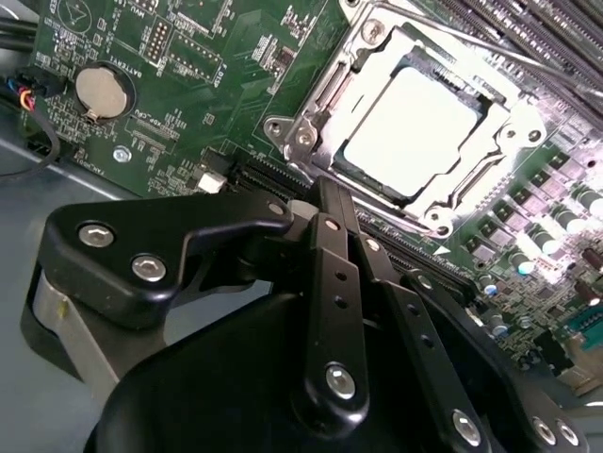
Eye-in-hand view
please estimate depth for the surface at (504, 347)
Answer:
roughly 22.4 centimetres
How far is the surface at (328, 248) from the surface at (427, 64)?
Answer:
roughly 8.5 centimetres
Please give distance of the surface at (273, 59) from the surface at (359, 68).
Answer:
roughly 3.3 centimetres
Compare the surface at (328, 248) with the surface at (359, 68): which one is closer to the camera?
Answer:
the surface at (328, 248)
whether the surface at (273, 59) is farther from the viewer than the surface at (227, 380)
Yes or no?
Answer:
yes
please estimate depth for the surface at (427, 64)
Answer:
roughly 13.9 centimetres
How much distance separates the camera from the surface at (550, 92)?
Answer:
roughly 14.7 centimetres
